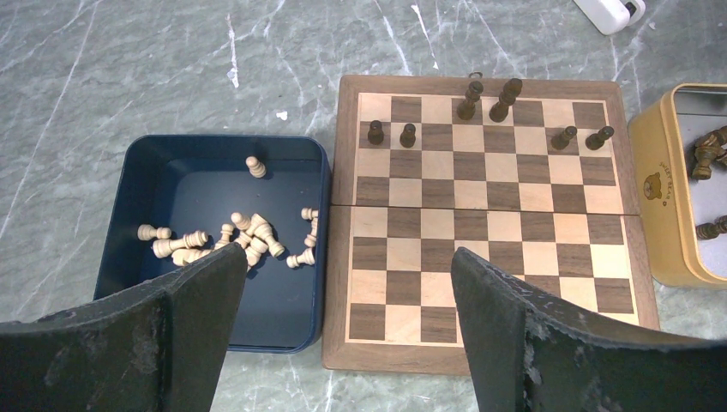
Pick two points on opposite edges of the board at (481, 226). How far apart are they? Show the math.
Physical size ≈ 28.4 cm
Edges: (332, 223), (641, 230)
Size in the image = √((641 − 332)² + (230 − 223)²) = 309 px
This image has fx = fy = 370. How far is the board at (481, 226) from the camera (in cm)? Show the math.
Distance = focal length × physical size / size in the image = 370 × 28.4 / 309 = 34.0 cm
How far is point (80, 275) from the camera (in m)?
0.363
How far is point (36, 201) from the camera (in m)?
0.385
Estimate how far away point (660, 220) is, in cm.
33.5
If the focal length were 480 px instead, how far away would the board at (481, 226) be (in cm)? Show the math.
Distance = focal length × physical size / size in the image = 480 × 28.4 / 309 = 44.1 cm
